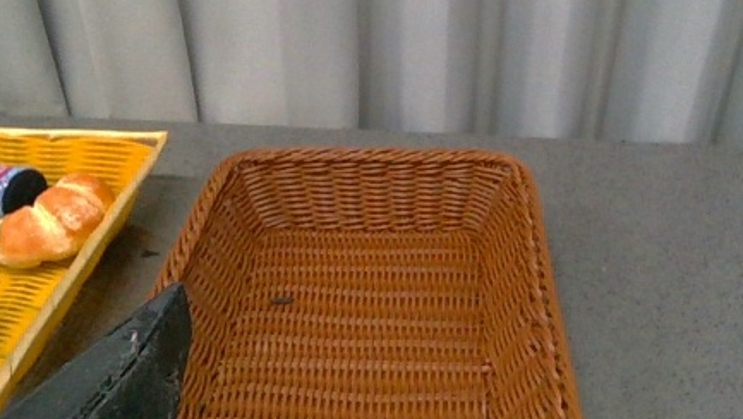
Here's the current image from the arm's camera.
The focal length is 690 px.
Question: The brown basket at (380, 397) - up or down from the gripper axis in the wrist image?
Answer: Looks like down.

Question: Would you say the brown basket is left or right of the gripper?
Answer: I'm going with left.

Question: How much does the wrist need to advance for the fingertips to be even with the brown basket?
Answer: Roughly 7.9 inches ahead of the tips.

